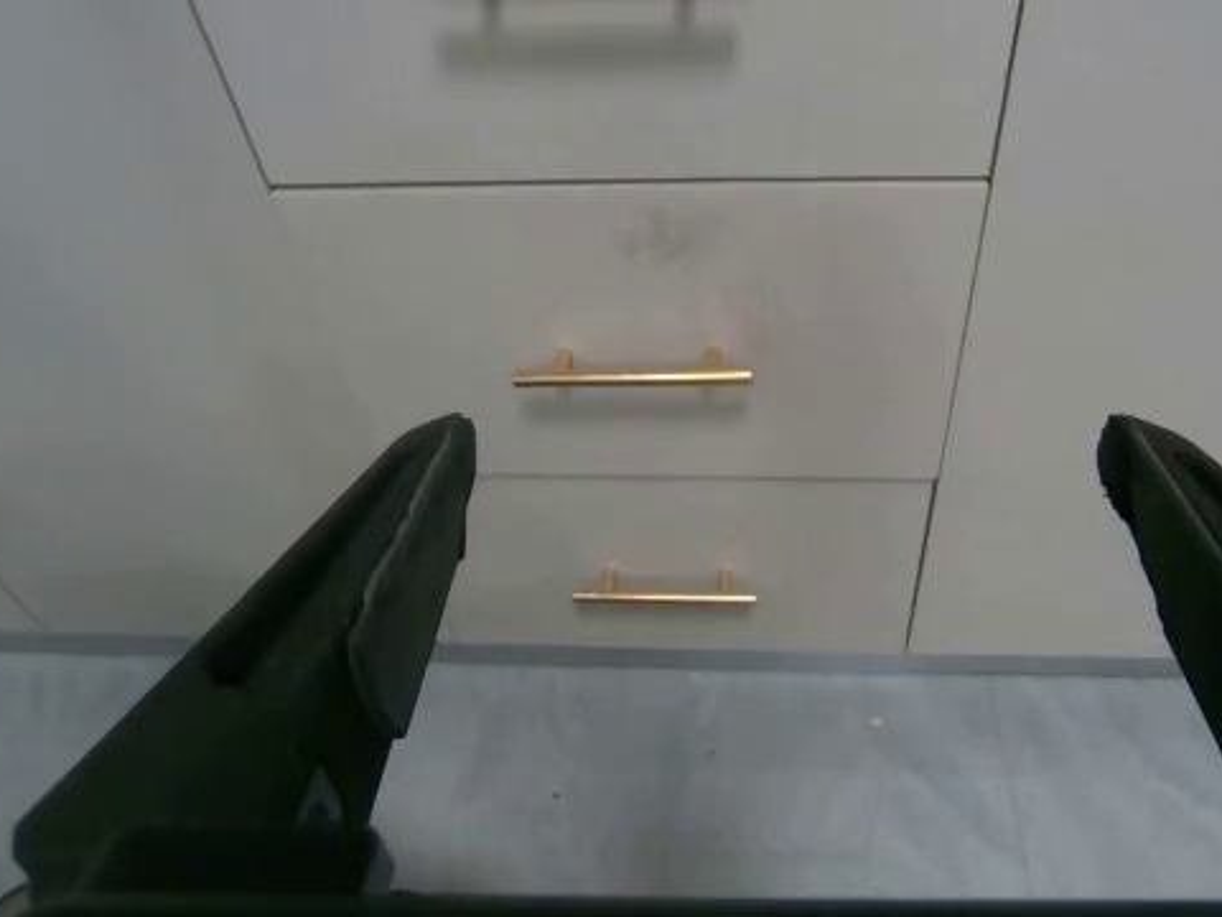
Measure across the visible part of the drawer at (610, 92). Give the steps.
True span ≈ 39.1 cm
Opposite edges: (232, 92), (1001, 92)
Span in pixels = 1001 - 232 = 769 px
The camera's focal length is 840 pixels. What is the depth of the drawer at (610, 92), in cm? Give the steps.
Distance = focal length × true span / span in pixels = 840 × 39.1 / 769 = 42.7 cm
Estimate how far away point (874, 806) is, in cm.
70.7
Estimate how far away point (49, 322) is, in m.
0.547
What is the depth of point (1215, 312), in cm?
49.6
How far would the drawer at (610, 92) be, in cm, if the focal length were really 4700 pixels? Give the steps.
Distance = focal length × true span / span in pixels = 4700 × 39.1 / 769 = 239.0 cm
